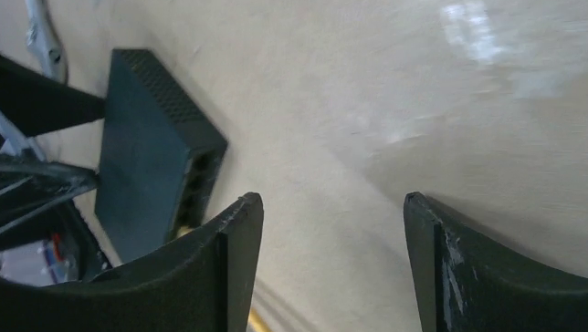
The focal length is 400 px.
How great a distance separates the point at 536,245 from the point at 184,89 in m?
0.210

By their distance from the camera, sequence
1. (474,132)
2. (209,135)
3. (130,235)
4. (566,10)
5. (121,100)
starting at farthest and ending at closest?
(130,235) > (121,100) > (209,135) > (474,132) > (566,10)

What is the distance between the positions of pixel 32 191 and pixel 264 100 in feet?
0.548

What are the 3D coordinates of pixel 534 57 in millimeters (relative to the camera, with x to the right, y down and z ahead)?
(71, -32, 109)

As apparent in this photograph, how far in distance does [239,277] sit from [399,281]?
0.258 feet

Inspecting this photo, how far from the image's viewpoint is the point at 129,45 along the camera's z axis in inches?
11.67

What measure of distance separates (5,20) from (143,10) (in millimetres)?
392

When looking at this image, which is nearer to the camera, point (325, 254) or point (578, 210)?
point (578, 210)

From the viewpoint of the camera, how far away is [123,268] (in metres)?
0.081

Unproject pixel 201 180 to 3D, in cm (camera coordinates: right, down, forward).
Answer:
(-5.3, 0.8, 23.8)

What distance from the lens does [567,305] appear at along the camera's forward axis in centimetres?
4.2

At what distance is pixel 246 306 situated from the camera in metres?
0.123

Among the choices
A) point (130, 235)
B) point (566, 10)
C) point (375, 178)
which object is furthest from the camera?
point (130, 235)

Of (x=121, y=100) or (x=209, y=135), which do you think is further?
(x=121, y=100)

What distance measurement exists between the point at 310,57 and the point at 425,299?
110mm

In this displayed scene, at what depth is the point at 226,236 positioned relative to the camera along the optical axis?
3.97 inches

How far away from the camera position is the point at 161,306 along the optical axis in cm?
6.5

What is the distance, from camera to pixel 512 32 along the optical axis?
11.1 centimetres

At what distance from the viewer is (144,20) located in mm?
272

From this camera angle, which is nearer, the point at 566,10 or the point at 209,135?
the point at 566,10

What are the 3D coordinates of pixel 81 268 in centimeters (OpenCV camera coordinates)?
(-24.2, 11.8, 48.3)

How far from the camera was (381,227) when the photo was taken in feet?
0.535

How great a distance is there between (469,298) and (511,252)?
0.062 ft
